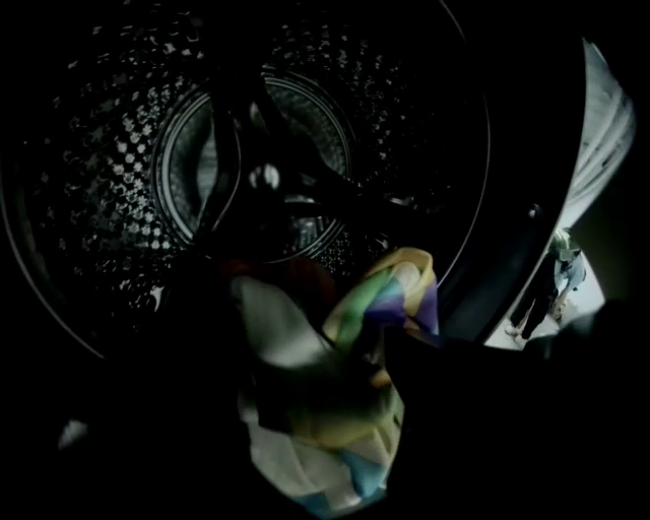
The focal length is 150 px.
the dark perforated washer drum at pixel [255, 153] depth (centimetres) = 31.7
nearer to lens (pixel [205, 210] / pixel [208, 145]) = pixel [208, 145]
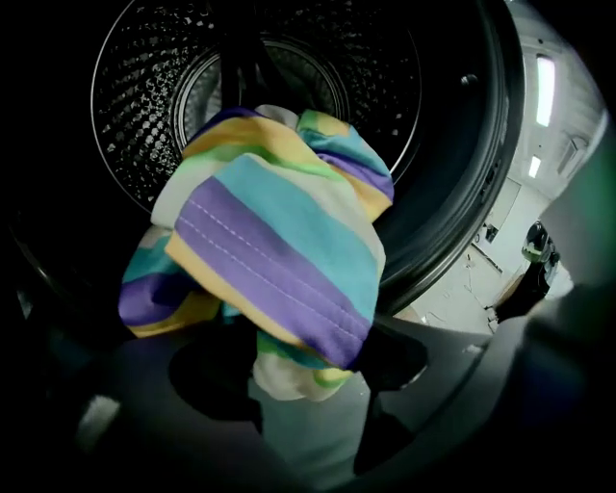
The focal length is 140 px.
pixel [368, 208] depth (centimetres) = 11.9
nearer to lens (pixel [424, 315] / pixel [369, 169]) = pixel [369, 169]
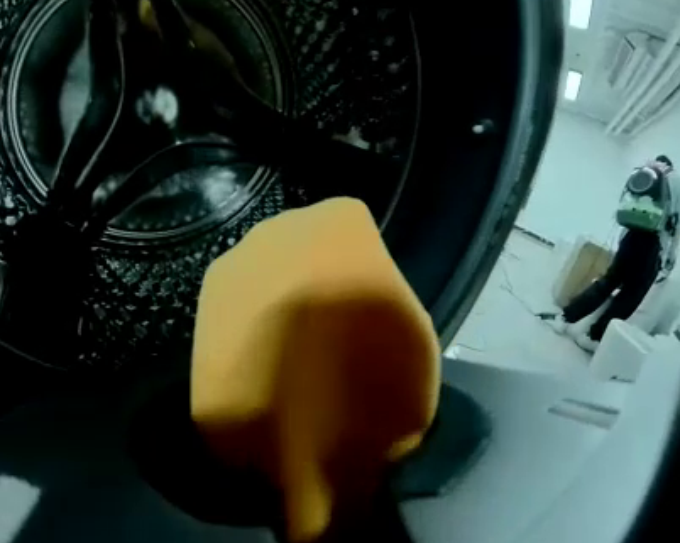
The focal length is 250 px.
pixel [454, 249] depth (centimetres) = 20.9
nearer to lens (pixel [131, 208] / pixel [227, 141]) = pixel [131, 208]
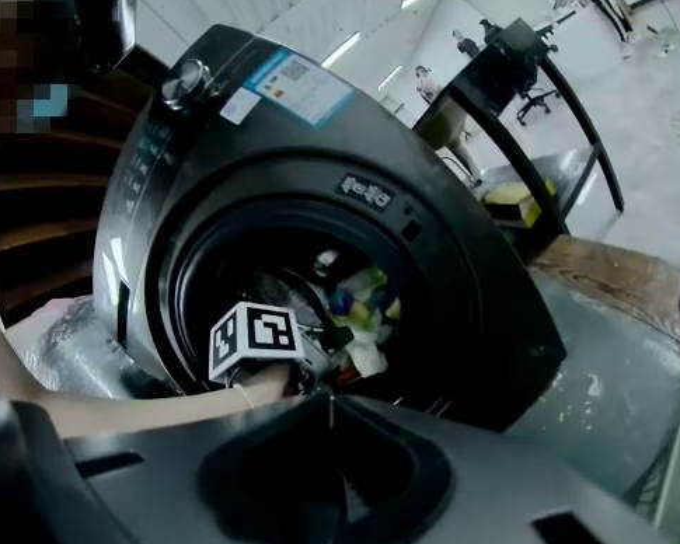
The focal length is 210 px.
the dark washing machine at pixel [304, 142] depth (centimetres) = 19.5
nearer to lens (pixel [348, 128] / pixel [494, 232]) = pixel [348, 128]
